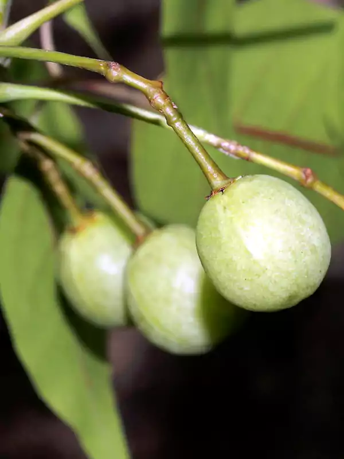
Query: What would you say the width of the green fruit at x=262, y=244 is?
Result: Approximately 1.5 centimetres
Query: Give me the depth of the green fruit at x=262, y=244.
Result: Approximately 9.6 centimetres
